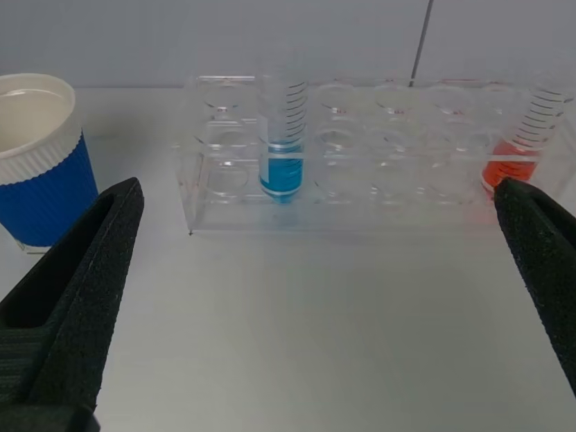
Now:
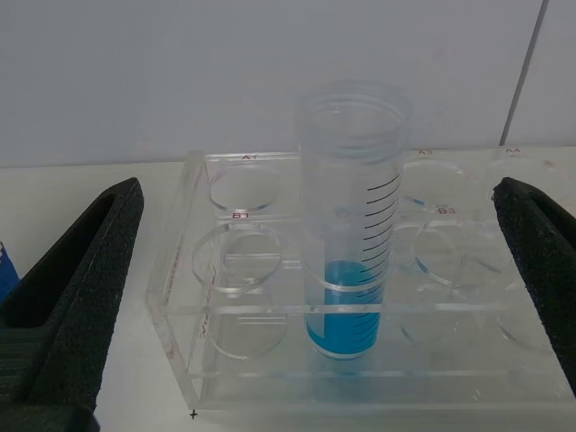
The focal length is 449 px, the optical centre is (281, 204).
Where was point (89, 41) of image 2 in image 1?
out of view
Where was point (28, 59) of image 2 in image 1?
[62, 3]
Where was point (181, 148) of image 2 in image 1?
[175, 78]
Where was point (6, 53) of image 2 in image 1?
out of view
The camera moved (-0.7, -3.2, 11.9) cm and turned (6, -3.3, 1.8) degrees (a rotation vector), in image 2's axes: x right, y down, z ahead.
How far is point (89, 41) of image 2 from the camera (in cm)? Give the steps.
In image 1: out of view, so can't triangulate
Estimated depth ≈ 27.2 cm
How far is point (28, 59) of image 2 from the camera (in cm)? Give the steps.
In image 1: (62, 3)
Lens distortion: small
Without the rotation = (62, 3) rotated by (-6, 3.3, -1.8) degrees = (96, 67)
Disparity in x = 96 - 28 = 68 px
Pixels from centre = 96 - 281 = -185 px
Depth = (focal length * move right - pixels from centre * move ahead) / disparity = (449 * (-0.7) - (-185) * 11.9) / 68 = (-314.3 - (-2201.5)) / 68 = 1887.2 / 68 = 27.8 cm
